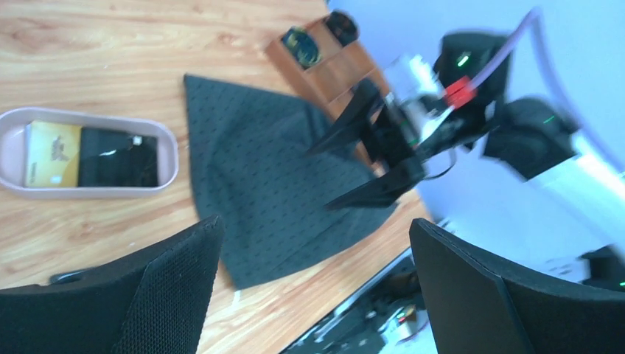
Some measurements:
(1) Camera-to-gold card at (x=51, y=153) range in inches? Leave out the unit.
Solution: 15.1
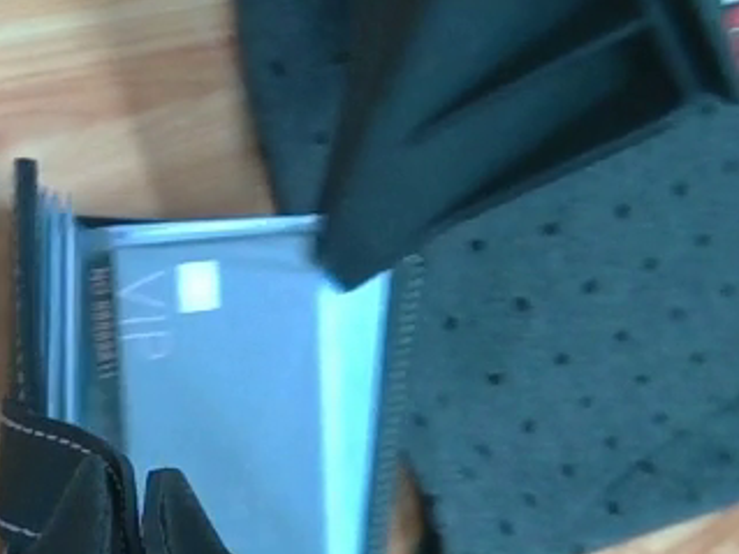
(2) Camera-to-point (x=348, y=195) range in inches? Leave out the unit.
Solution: 8.5
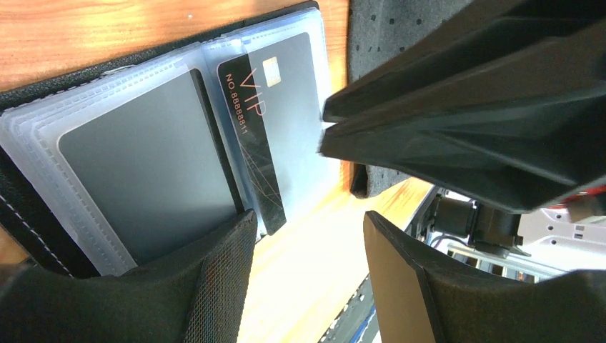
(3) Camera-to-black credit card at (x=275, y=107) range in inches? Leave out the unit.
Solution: 5.5
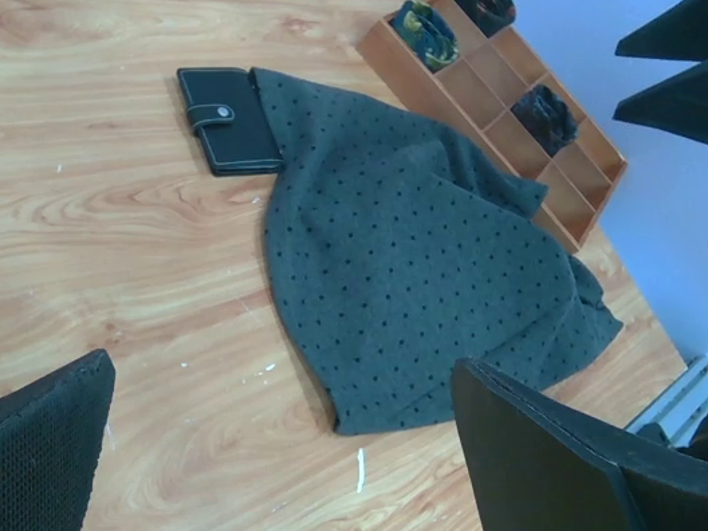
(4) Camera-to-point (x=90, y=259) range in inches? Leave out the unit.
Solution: 15.6
